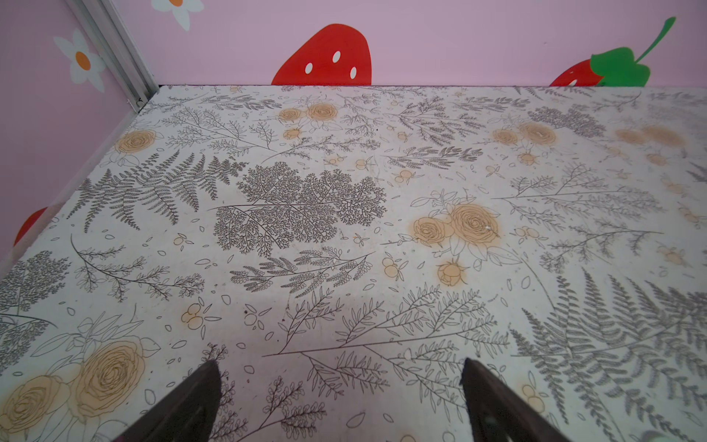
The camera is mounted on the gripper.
| point (371,24) depth estimate | 339 mm. |
| point (550,81) z-depth | 394 mm. |
| measured depth of point (250,301) | 177 mm. |
| point (369,102) camera depth | 331 mm. |
| depth at point (222,152) | 270 mm. |
| larger camera distance point (363,414) or point (65,240) | Point (65,240). |
